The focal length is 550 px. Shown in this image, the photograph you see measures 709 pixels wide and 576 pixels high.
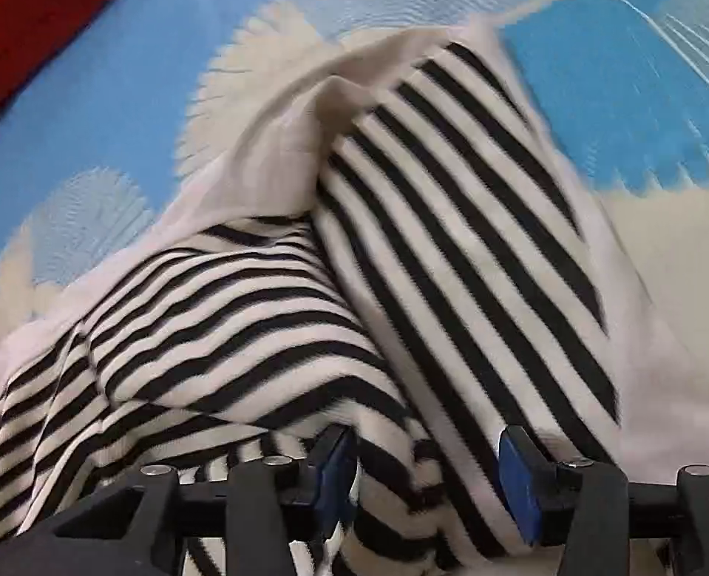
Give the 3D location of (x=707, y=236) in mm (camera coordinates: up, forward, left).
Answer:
(21, 183, -136)

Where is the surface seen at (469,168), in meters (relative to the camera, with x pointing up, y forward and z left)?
(0.049, 0.219, -0.046)

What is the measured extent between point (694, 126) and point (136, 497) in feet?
0.79

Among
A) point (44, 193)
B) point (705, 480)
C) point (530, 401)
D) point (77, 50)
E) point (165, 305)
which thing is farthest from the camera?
point (77, 50)

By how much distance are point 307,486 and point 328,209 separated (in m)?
0.17

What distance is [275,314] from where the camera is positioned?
7.33 inches

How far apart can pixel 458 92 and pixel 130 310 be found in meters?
0.17

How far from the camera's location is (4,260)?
17.40 inches

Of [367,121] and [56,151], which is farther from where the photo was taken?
[56,151]

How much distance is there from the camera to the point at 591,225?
0.19 m

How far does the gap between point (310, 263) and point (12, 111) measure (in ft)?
1.91

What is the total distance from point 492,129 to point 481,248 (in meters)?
0.06

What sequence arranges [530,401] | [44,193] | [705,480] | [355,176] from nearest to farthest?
[705,480] → [530,401] → [355,176] → [44,193]

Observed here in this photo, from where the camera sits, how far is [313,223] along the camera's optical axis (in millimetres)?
247

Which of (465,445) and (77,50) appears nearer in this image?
(465,445)

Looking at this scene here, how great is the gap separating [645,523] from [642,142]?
183 millimetres

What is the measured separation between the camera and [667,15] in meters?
0.22

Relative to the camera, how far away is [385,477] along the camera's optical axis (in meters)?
0.14

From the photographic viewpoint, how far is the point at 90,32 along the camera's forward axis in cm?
54.1

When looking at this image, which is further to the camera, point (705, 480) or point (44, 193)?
point (44, 193)

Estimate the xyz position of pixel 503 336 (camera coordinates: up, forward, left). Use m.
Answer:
(-0.017, 0.190, -0.052)

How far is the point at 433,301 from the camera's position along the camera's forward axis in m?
0.21

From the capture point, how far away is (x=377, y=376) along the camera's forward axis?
15.9 centimetres
